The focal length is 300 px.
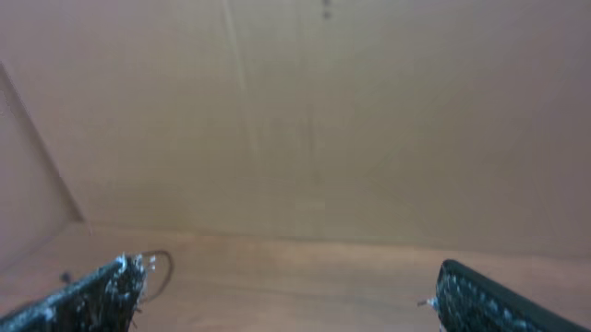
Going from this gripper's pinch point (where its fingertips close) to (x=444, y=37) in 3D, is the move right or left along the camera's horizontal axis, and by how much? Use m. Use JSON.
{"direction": "right", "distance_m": 0.249}

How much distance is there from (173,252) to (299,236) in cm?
34.9

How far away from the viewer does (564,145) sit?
20.46 inches

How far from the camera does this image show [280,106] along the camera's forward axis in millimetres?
623

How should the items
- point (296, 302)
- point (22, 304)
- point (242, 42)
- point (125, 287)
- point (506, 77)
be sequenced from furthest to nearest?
point (22, 304) → point (296, 302) → point (242, 42) → point (506, 77) → point (125, 287)

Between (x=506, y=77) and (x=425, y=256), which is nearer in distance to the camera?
(x=506, y=77)

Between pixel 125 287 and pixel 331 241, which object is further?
pixel 331 241

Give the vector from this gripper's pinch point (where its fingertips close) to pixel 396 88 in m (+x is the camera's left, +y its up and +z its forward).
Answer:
(-0.190, 0.173, 0.452)

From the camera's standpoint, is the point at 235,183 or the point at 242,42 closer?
the point at 242,42

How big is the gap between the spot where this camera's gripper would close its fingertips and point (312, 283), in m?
0.601

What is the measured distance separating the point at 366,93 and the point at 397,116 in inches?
2.96

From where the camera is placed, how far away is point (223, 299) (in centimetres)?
65.0

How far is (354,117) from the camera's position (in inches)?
23.41

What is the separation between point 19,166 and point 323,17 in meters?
0.977

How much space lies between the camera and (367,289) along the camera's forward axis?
24.31 inches

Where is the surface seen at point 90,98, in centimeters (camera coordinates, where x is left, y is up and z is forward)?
(50.6, 16.7, 74.5)

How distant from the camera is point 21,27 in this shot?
696mm

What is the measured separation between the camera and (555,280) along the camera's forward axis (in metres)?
0.567

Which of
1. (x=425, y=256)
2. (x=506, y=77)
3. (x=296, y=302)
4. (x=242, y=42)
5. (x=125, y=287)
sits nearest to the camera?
(x=125, y=287)

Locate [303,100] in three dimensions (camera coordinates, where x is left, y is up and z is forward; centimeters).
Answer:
(-2.1, 12.8, 60.5)

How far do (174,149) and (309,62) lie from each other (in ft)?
1.352

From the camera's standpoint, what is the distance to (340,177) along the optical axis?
26.36 inches

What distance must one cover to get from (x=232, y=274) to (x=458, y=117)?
0.590m

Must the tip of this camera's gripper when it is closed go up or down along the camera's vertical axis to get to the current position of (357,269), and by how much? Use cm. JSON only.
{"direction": "down", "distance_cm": 20.0}

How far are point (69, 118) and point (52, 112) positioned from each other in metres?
0.055

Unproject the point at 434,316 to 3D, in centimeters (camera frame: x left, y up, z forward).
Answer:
(-25.9, -27.8, 54.2)

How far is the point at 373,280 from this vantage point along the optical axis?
63.1cm
